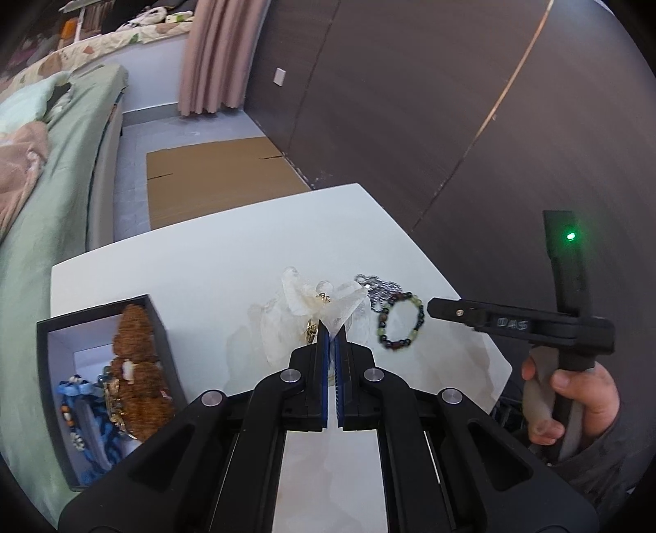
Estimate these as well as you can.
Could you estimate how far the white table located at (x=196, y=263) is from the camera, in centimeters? I'd say 22.3 cm.
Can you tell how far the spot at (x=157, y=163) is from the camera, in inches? Somewhere near 36.1 in.
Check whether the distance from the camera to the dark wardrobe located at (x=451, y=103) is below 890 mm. yes
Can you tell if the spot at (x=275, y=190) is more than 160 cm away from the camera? no
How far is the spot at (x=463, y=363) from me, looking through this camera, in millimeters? The spot at (x=463, y=363) sits about 247 mm away.
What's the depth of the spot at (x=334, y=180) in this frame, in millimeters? 971 mm.
